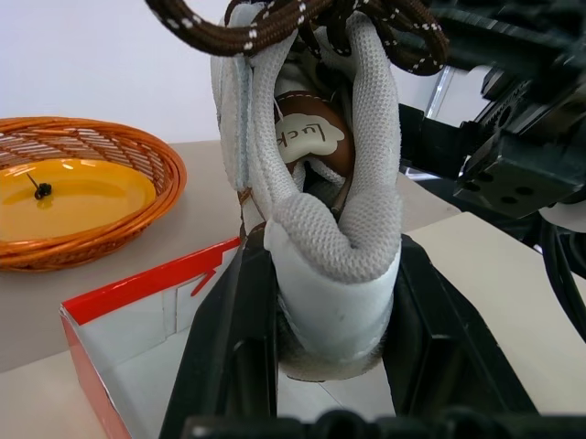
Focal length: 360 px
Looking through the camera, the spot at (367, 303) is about 63 mm away.
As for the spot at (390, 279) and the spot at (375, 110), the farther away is the spot at (375, 110).
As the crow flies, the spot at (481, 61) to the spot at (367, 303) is 76 mm.
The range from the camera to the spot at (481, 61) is 95 mm.
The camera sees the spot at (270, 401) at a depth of 62 mm.
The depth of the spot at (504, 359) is 64 mm.
